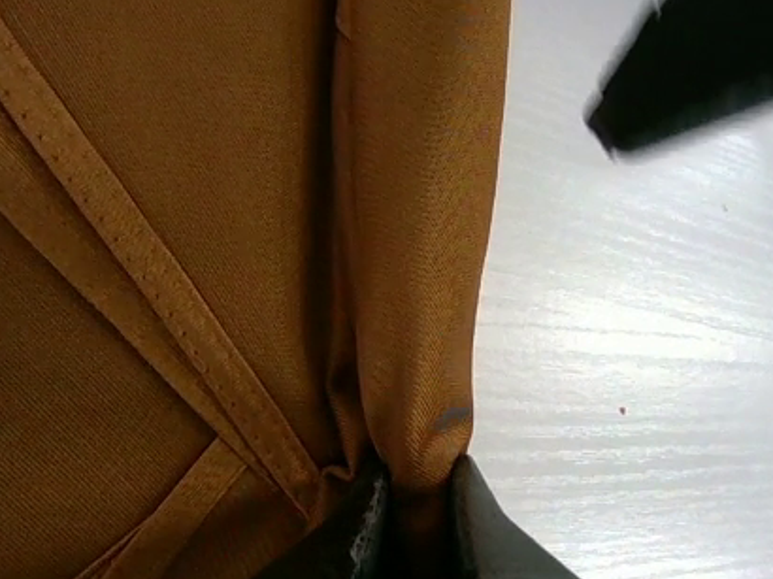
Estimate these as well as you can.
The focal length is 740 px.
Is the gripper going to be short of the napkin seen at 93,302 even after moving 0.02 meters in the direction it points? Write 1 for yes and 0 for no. 0
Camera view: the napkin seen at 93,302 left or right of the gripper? My answer: left.
